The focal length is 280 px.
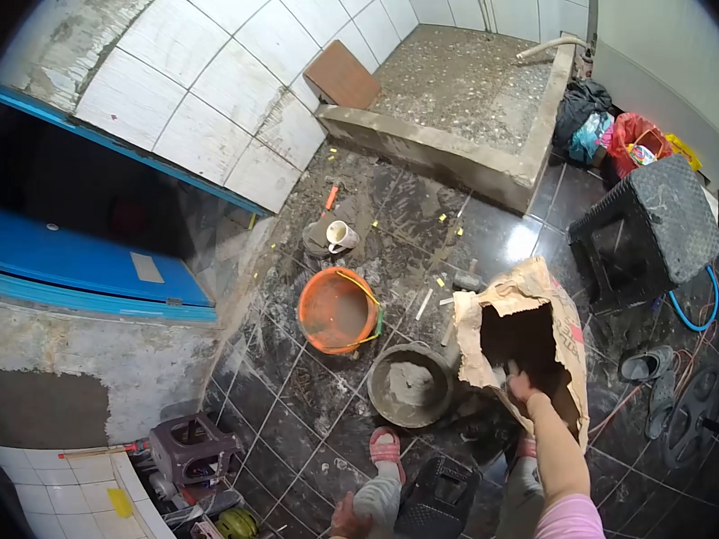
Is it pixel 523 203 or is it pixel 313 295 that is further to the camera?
pixel 313 295

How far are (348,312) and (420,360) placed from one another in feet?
1.18

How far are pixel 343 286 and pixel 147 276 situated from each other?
3.358 feet

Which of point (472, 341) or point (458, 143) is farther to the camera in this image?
point (458, 143)

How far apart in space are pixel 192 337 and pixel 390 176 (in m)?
1.26

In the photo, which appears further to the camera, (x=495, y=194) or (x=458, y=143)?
(x=495, y=194)

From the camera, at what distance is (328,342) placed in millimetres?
953

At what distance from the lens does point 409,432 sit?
2.953 feet

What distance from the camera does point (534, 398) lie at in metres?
0.45

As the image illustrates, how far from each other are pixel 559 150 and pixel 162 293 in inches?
75.93

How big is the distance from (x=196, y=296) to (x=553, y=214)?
174.8 cm

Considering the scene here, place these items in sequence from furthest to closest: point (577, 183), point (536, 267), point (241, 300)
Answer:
1. point (241, 300)
2. point (577, 183)
3. point (536, 267)

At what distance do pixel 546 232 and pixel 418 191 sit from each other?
530 millimetres

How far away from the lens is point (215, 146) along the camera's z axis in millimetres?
872

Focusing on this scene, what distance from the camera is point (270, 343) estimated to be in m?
1.27

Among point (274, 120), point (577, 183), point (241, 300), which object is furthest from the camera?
point (241, 300)

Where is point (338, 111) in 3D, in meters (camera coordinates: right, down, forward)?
(-0.098, -0.699, 1.081)

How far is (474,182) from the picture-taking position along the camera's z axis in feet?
3.06

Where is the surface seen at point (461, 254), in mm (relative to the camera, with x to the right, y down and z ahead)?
(366, -56, 953)

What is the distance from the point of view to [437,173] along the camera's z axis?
104.1 centimetres

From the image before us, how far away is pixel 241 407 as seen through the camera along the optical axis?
131.4 centimetres

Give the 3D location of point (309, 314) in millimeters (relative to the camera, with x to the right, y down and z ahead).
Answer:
(-184, 165, 1012)

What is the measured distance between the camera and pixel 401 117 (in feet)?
3.55
